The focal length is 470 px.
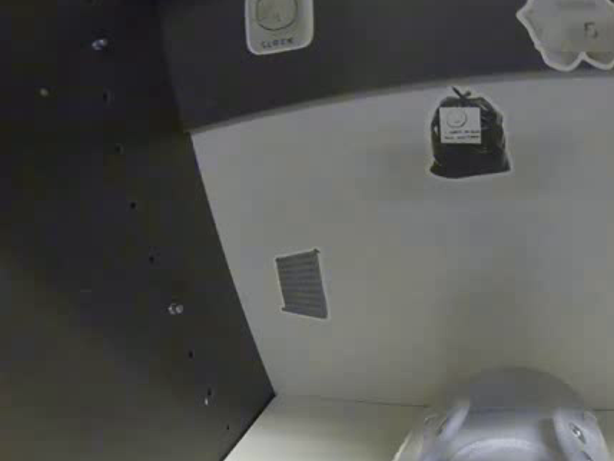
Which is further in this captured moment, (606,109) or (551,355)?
(551,355)

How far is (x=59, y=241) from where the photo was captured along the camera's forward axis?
0.172 meters

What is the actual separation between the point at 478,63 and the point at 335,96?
65mm

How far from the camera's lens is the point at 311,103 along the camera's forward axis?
207 mm

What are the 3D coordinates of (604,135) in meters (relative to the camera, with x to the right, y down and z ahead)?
(0.118, -0.049, 0.155)

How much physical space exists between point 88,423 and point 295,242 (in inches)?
5.72

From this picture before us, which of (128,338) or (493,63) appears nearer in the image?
(493,63)

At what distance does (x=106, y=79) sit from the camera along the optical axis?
0.196 metres

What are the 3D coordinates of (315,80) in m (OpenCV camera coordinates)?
(0.002, -0.079, 0.202)

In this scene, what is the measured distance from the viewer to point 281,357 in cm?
28.3

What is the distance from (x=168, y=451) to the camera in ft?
0.679

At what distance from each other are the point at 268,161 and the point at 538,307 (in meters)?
0.157

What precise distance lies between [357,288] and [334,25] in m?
0.149

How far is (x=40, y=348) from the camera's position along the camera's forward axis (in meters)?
0.157

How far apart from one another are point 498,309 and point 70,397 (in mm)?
204

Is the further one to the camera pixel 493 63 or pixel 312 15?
pixel 312 15

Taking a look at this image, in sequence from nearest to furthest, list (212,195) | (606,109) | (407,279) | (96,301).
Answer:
(606,109), (96,301), (407,279), (212,195)

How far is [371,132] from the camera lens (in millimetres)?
200

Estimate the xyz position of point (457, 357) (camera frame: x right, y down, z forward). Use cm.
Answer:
(8.0, 7.7, 22.7)

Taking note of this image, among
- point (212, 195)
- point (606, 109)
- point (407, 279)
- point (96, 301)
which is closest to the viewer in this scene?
point (606, 109)

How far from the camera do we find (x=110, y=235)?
199 mm

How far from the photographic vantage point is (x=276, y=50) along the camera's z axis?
203 millimetres

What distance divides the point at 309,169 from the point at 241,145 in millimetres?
41
